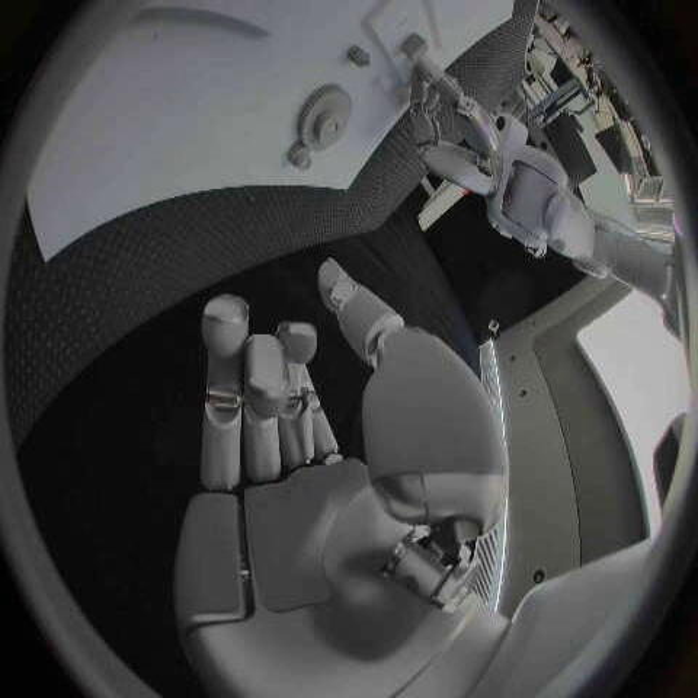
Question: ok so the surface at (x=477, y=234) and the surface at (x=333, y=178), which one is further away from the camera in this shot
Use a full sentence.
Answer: Between the surface at (x=333, y=178) and the surface at (x=477, y=234), the one that lies farther from the camera is the surface at (x=477, y=234).

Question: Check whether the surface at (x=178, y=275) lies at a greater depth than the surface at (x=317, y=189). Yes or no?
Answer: No.

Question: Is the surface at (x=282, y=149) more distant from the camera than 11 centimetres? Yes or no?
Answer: Yes.

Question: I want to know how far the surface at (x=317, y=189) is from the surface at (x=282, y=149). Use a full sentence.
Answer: The estimated distance from the surface at (x=282, y=149) to the surface at (x=317, y=189) is 11.2 centimetres.

